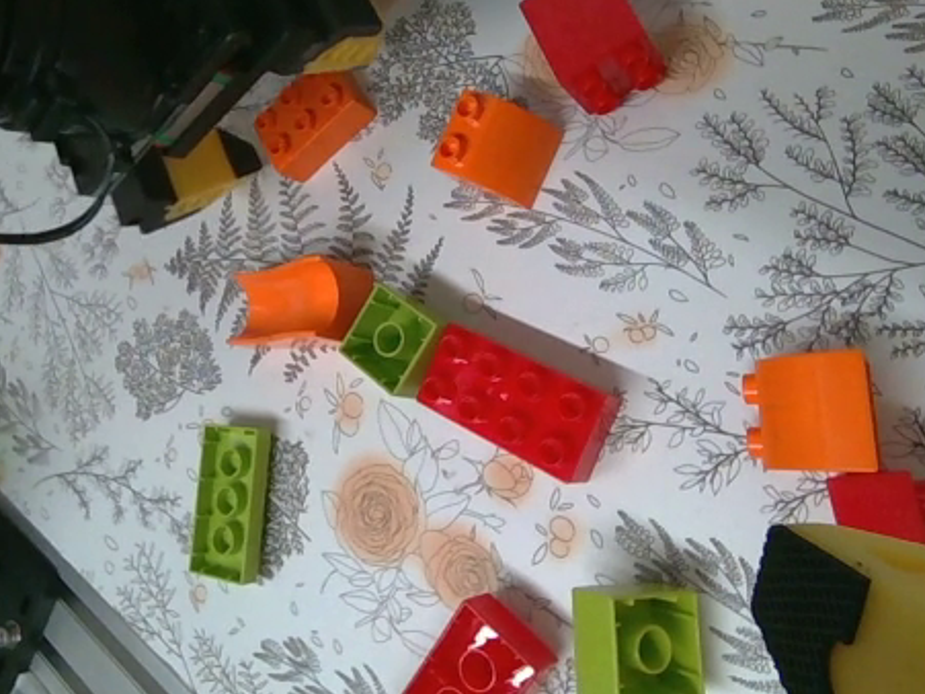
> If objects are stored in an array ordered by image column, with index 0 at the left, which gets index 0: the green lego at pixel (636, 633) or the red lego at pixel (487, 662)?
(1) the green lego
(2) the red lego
(2) the red lego
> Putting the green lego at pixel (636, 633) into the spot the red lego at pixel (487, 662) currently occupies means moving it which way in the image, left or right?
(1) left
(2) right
(1) left
